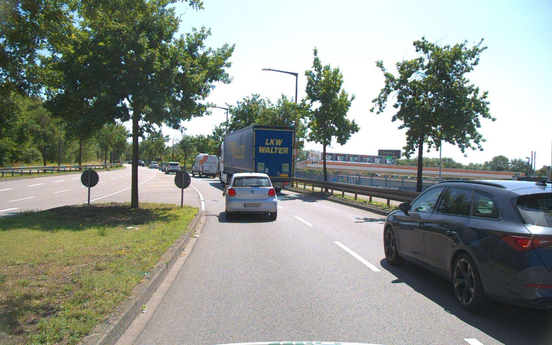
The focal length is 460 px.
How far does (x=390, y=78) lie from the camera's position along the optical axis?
695 inches

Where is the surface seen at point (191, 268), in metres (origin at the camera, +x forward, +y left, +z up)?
(7.28, 1.40, -1.48)

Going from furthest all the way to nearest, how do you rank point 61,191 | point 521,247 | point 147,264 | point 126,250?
point 61,191 > point 126,250 > point 147,264 > point 521,247

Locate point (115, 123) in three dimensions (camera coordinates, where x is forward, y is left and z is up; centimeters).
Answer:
(1643, 585, 157)

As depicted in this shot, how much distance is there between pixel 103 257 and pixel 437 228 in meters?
5.18

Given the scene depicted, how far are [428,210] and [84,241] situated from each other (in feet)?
21.4

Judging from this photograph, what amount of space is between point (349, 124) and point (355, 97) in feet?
8.51

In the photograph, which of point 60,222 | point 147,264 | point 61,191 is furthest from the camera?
point 61,191

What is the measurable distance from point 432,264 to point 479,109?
10381 mm

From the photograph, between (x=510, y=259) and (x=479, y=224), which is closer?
(x=510, y=259)

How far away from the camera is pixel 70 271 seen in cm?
645

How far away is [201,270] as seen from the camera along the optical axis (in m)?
7.23

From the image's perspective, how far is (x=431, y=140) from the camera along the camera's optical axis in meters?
19.0

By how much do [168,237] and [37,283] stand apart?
11.6 feet

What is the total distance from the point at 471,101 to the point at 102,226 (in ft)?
39.2

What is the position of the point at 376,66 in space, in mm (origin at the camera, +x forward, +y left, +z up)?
(17505, -3634, 3717)

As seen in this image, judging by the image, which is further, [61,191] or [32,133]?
[32,133]

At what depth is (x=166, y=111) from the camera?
14.2m

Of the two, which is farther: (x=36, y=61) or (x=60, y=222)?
(x=60, y=222)

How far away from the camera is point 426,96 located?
1656 centimetres

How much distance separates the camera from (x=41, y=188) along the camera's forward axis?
99.6 ft

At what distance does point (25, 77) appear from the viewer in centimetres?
643

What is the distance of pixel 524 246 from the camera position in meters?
4.53
